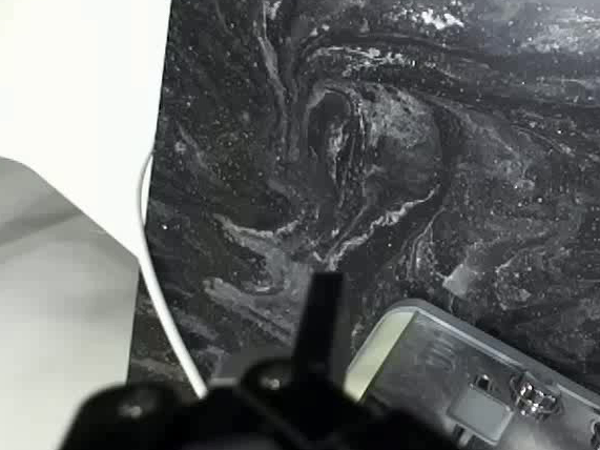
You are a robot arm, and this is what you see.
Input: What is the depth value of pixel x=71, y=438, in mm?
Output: 106 mm
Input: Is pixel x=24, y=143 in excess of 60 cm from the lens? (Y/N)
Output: Y
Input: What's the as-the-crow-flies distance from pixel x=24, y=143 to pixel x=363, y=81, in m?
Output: 0.56 m
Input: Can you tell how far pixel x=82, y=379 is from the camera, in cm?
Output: 95 cm
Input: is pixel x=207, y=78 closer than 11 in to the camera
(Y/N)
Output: N
